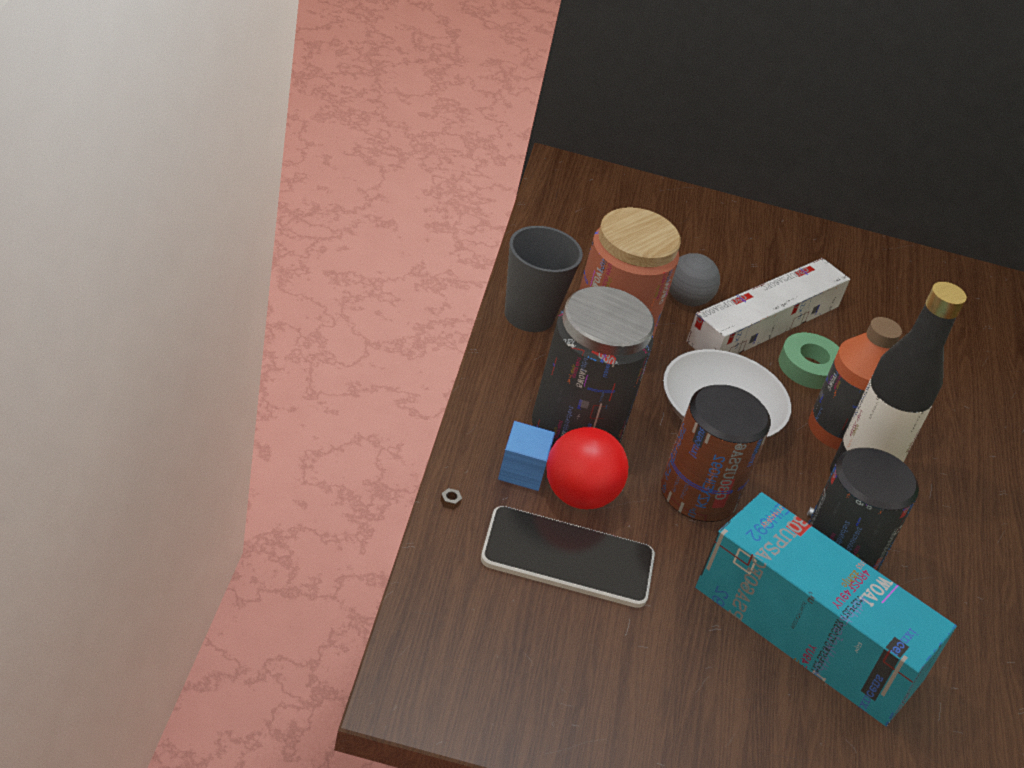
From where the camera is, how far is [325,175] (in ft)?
10.420

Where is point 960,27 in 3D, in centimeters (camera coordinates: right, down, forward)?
(49.4, -39.3, 165.6)

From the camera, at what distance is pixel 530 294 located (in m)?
1.485

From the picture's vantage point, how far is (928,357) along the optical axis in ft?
4.362

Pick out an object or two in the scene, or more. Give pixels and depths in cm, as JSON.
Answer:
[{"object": "jar", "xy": [594, 363], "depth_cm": 131.7}, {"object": "block", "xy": [526, 455], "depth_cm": 133.4}]

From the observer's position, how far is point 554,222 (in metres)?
1.674

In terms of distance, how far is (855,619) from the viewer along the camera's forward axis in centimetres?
121.3

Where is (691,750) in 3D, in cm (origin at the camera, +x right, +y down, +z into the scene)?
(14.1, 28.8, 118.0)

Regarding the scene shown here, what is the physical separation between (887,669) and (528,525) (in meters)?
0.325

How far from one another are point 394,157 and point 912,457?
198.1 cm

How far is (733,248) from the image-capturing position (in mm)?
1702

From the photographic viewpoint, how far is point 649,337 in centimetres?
132.7

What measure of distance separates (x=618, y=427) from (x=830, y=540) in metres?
0.224

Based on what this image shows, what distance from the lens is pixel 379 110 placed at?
3401 mm

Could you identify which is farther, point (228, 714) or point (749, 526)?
point (228, 714)

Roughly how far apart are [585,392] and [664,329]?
0.838 feet

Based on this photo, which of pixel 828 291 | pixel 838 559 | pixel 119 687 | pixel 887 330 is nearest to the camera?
pixel 838 559

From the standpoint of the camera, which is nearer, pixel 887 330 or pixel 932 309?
pixel 932 309
